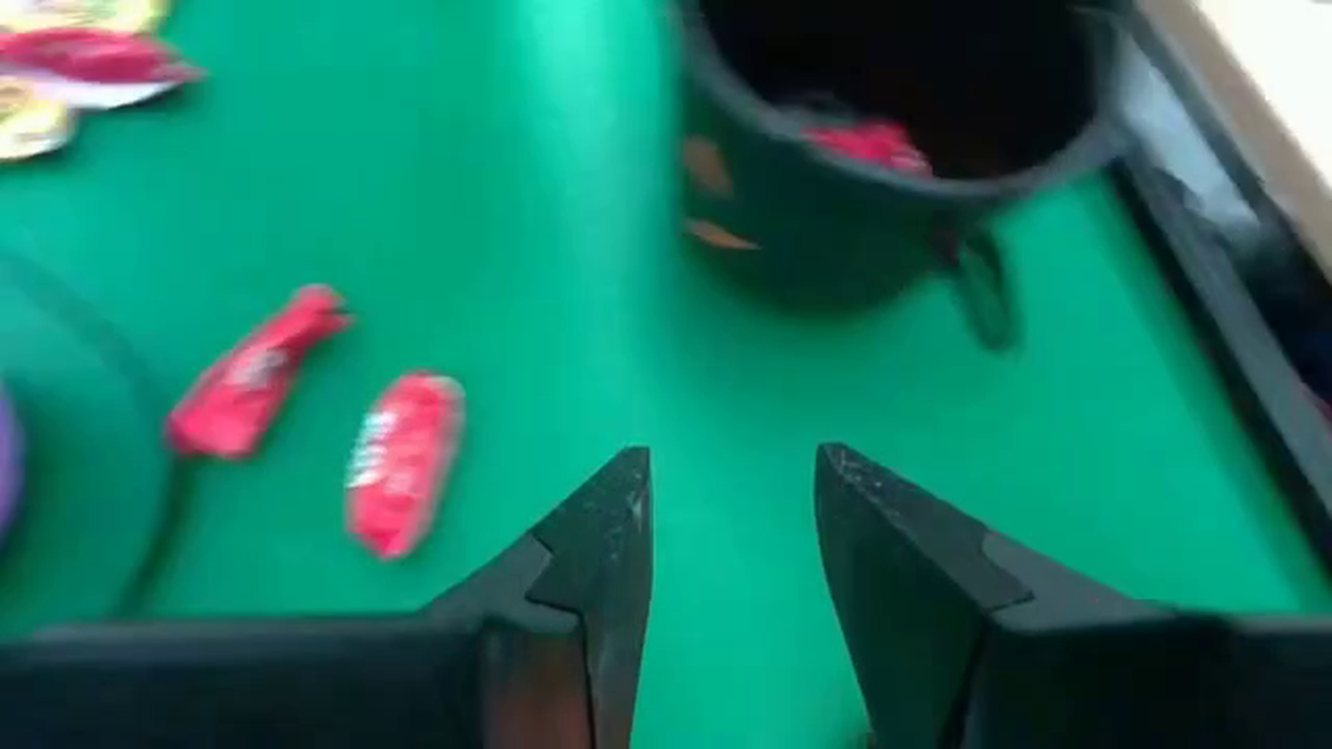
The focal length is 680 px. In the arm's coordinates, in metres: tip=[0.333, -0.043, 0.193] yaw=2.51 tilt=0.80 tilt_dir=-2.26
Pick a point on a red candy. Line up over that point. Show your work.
Red candy: pixel (223, 412)
Spot straight below the gripper: (660, 612)
Offset right in the image ≈ -0.188 m
Offset up in the image ≈ 0.077 m
Image right, in the arm's axes = (cos(yaw), sin(yaw)) = (cos(2.51), sin(2.51)) = (-0.807, 0.590)
Image up, in the arm's axes = (-sin(yaw), cos(yaw)) = (-0.590, -0.807)
Move = offset right * image right + offset up * image up = -0.188 * (-0.807, 0.590) + 0.077 * (-0.590, -0.807) = (0.106, -0.173) m
New position = tip + move = (0.333, -0.043) + (0.106, -0.173) = (0.439, -0.216) m
Distance to move = sqrt(0.106^2 + (-0.173)^2) = 0.203 m
Already lined up (within 0.02 m)? 0.203 >= 0.02, so no
